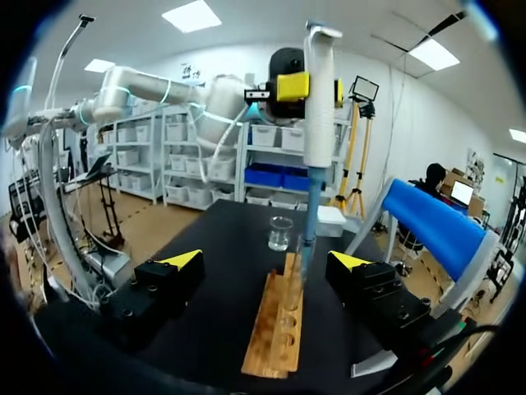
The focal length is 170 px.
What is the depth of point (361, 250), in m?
0.489
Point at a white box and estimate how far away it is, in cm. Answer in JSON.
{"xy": [264, 135], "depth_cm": 183.1}
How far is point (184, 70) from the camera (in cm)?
216.6
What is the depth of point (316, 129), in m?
0.129
